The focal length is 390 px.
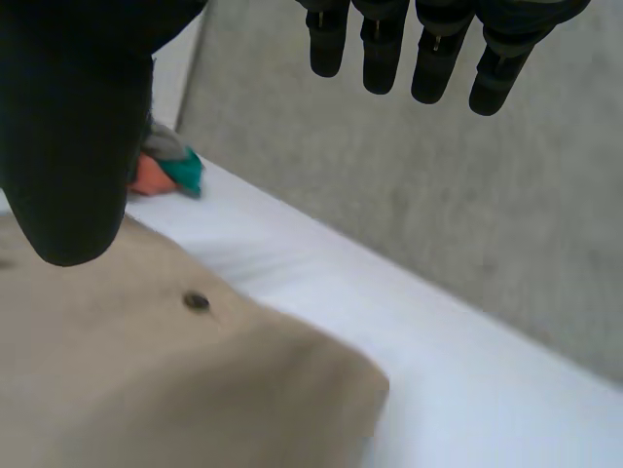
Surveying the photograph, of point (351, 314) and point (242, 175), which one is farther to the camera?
point (242, 175)

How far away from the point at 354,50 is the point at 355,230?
33.5cm

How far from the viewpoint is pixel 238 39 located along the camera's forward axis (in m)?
0.85

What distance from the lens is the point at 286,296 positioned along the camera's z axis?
17.33 inches

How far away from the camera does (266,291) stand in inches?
17.15

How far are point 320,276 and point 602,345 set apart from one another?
1.392ft

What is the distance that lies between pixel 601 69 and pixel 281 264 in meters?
0.51

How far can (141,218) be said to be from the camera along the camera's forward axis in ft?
1.60

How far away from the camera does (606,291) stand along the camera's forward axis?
543mm

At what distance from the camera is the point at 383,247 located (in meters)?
0.72

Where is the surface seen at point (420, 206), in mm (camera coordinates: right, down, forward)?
(196, -43, 673)

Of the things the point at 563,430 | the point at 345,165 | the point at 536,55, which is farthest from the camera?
the point at 345,165

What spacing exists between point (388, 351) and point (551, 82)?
46.1 centimetres

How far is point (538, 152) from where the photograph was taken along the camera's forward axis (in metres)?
0.57

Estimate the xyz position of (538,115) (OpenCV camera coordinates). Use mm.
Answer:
(343, -171, 566)

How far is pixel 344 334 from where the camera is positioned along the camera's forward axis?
40.6 cm

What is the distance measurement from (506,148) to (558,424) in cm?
38.7

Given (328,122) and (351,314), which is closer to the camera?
(351,314)

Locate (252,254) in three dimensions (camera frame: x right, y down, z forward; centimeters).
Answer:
(-7.3, 3.2, 50.9)

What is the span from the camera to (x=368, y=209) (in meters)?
0.72

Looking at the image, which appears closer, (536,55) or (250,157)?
(536,55)

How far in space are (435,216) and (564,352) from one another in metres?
0.28

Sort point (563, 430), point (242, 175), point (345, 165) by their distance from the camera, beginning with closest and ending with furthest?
point (563, 430) → point (345, 165) → point (242, 175)
